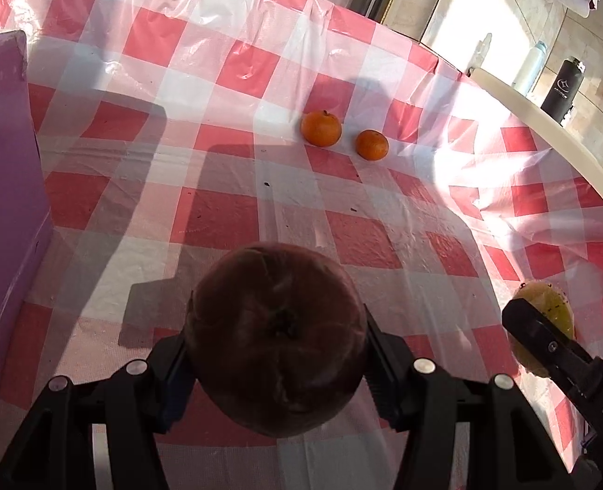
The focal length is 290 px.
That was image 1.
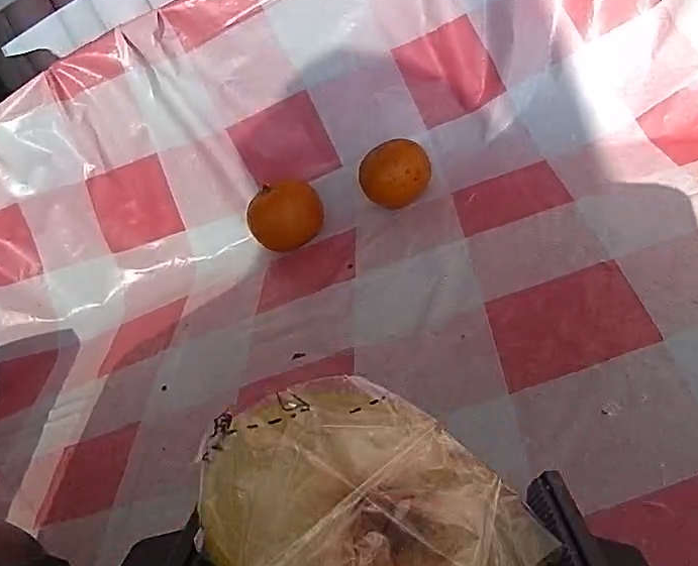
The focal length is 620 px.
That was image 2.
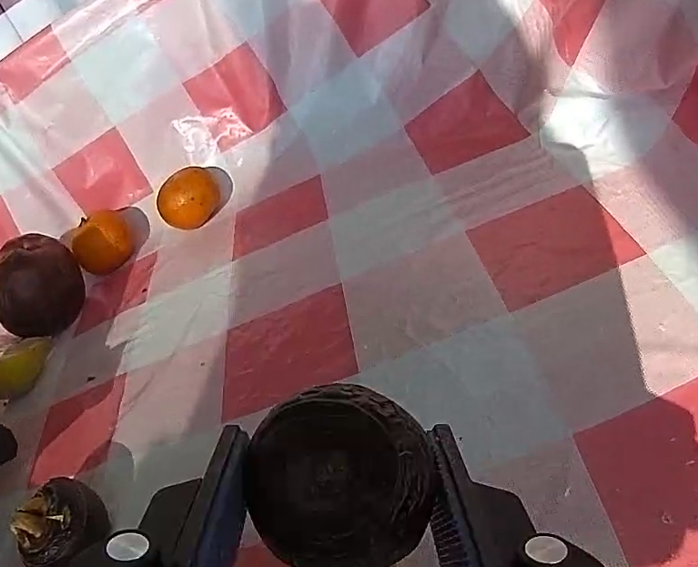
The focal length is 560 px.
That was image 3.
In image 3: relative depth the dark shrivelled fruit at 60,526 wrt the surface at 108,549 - 9.6cm
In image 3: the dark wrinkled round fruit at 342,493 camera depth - 9.8cm
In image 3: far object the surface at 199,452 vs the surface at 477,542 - the surface at 199,452
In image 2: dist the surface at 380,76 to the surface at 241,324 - 17.0cm
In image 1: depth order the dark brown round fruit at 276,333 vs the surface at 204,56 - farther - the surface at 204,56
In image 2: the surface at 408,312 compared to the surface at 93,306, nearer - the surface at 408,312
